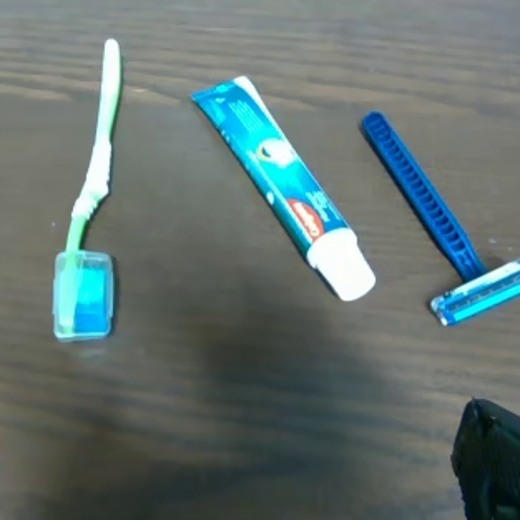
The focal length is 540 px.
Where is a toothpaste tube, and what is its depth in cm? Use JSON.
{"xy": [228, 102], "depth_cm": 27.2}
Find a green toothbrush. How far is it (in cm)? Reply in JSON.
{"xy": [85, 266], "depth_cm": 21.7}
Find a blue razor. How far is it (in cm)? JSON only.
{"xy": [494, 288], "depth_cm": 21.4}
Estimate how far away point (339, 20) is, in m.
0.337
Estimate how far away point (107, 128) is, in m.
0.283
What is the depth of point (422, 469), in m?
0.187
